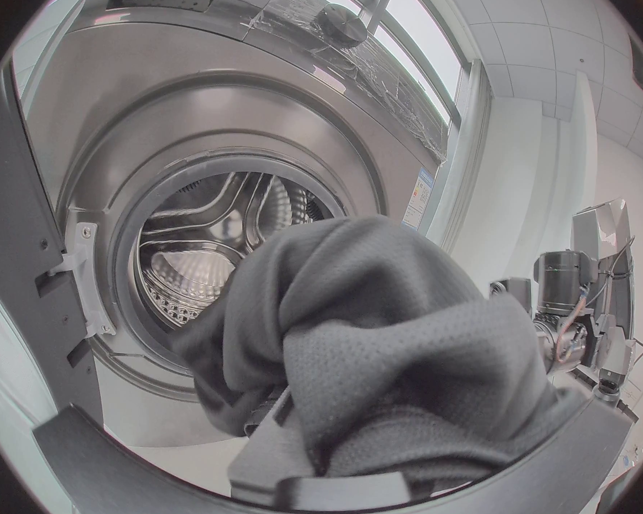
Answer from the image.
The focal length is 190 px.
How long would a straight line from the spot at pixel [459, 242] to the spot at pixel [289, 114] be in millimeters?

That's roughly 2467 millimetres.

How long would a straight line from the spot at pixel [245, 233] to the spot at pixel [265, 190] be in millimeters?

That's roughly 121 millimetres.

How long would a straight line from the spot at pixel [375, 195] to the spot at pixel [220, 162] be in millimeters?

That's roughly 202 millimetres.

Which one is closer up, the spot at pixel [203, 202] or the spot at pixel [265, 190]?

The closer one is the spot at pixel [203, 202].

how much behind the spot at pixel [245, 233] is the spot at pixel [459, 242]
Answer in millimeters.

My estimate is 1484 millimetres.

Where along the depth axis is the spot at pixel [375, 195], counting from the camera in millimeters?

It's roughly 259 millimetres from the lens.

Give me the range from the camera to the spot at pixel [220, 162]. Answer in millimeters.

I'd estimate 145 millimetres.

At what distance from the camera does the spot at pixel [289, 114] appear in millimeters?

Around 160 millimetres.

